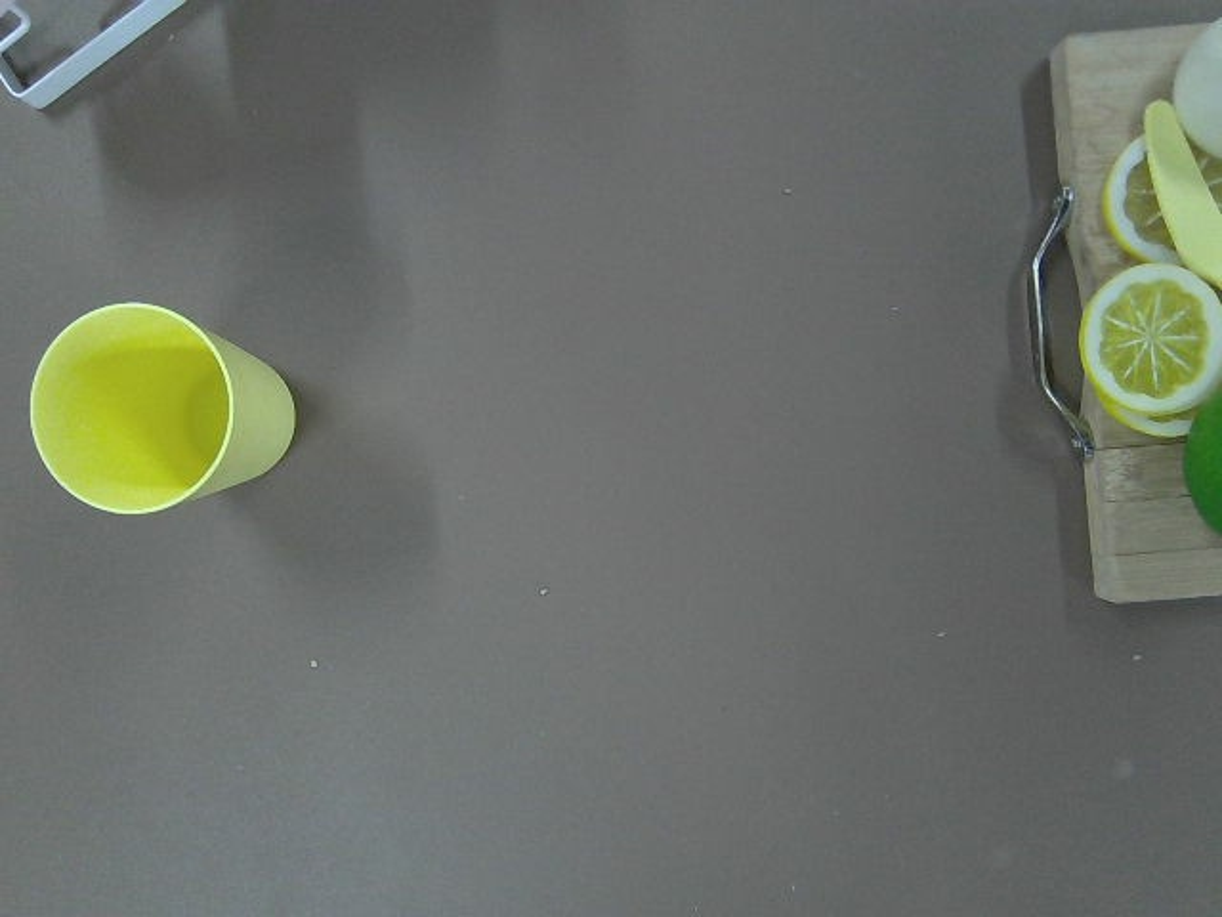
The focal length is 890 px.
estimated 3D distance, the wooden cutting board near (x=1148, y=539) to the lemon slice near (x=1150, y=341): 8.2 centimetres
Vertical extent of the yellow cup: 8.2 centimetres
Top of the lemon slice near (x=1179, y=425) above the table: 2.8 centimetres
